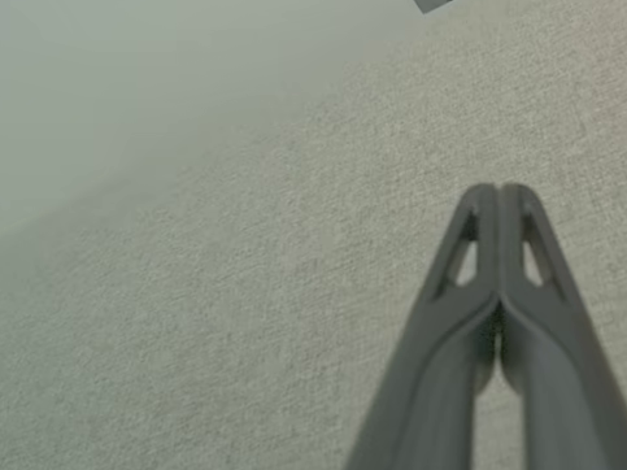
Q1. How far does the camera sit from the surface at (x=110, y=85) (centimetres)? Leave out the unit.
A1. 88.7

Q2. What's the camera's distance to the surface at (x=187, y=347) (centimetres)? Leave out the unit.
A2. 30.7

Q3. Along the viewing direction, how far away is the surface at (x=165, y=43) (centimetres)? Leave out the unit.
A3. 82.9

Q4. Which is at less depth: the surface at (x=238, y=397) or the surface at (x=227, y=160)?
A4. surface at (x=238, y=397)

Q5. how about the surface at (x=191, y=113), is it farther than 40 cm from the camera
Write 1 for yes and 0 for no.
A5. 1

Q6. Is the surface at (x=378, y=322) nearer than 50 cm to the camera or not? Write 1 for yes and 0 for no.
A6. 1

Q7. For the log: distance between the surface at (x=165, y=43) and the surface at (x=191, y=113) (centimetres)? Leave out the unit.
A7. 10.0

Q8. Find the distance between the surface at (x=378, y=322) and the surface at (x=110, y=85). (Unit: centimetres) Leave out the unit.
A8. 73.6

